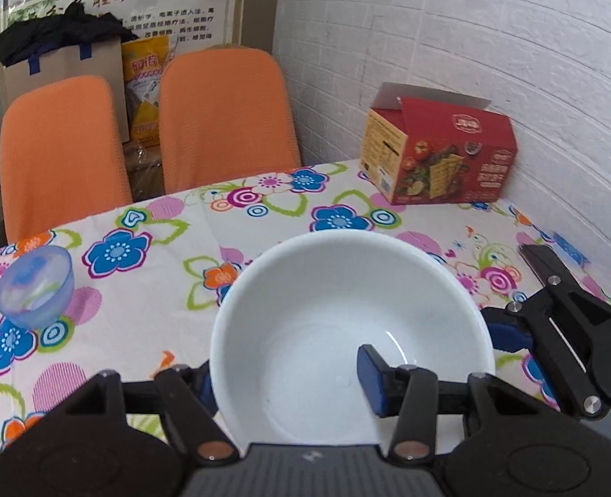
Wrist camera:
From the lens, the spot at (463, 267) is about 38.6 cm away.
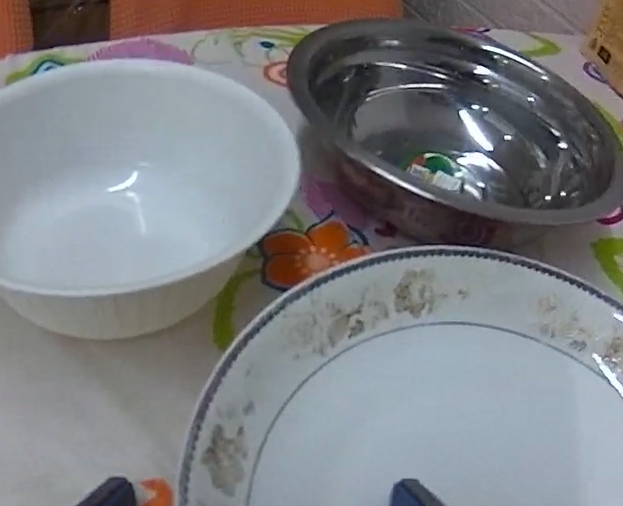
From the lens, the spot at (258, 478) is about 15.4 cm away.
